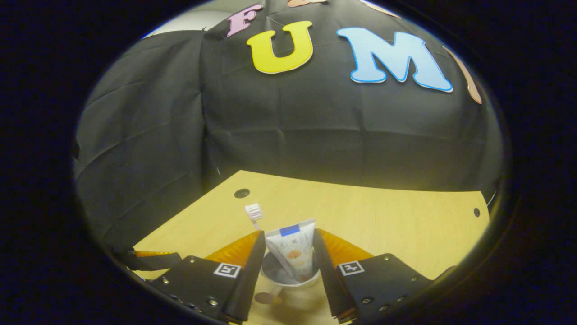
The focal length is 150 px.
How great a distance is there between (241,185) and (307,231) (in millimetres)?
421

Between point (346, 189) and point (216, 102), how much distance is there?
782mm

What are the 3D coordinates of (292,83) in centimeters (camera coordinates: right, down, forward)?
(1.2, -34.6, 45.1)

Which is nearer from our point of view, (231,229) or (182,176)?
(231,229)

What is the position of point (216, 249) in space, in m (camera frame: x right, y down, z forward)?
(-0.163, 0.212, 0.245)

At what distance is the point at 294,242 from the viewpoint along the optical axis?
0.125 m

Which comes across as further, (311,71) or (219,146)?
(219,146)

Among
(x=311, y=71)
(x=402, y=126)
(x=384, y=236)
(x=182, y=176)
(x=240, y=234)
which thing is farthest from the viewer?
(x=182, y=176)

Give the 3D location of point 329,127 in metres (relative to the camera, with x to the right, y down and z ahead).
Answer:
(0.138, -0.147, 0.459)

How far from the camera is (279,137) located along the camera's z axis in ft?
1.876

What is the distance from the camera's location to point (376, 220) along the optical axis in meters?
0.278

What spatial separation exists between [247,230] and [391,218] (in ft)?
1.157

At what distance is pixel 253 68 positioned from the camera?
48.5 cm

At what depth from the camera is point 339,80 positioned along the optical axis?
1.219ft

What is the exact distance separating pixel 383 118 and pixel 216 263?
50.0 cm

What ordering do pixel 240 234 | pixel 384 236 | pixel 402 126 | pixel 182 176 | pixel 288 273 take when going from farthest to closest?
pixel 182 176 → pixel 402 126 → pixel 240 234 → pixel 384 236 → pixel 288 273

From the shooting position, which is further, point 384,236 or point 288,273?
point 384,236

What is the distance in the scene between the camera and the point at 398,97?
29.1 centimetres

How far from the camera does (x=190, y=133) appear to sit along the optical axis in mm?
690

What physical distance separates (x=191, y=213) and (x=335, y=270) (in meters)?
0.465

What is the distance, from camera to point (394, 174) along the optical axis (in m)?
0.390

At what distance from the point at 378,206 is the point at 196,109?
1.009 metres

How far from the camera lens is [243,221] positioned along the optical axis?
33.3 cm
